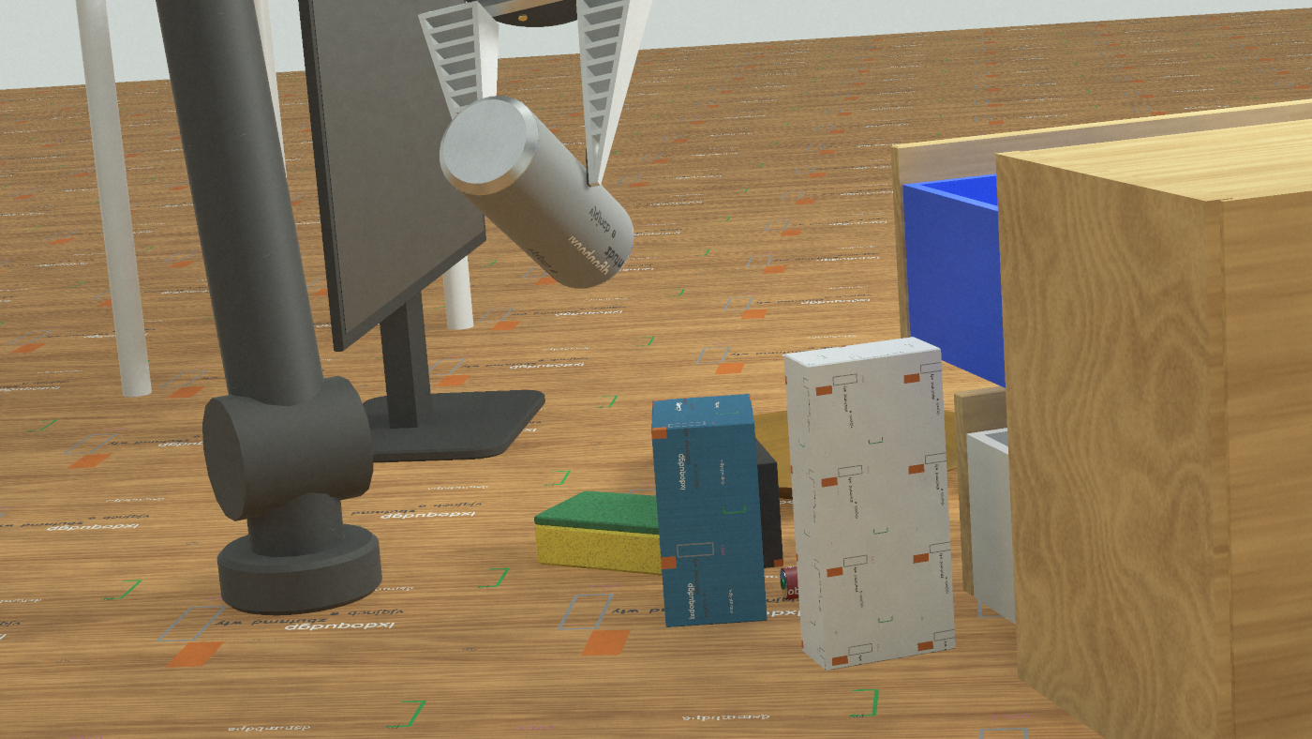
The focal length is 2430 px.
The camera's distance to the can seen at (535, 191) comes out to 1.19 m.
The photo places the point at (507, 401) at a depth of 2.18 m.
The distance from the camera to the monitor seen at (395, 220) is 2.02 m.
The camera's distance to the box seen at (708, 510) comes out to 1.53 m.
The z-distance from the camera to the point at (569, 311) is 2.65 m.
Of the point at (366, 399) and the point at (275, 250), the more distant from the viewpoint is the point at (366, 399).
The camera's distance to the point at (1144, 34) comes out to 5.55 m.
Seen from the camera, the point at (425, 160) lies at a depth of 2.13 m.
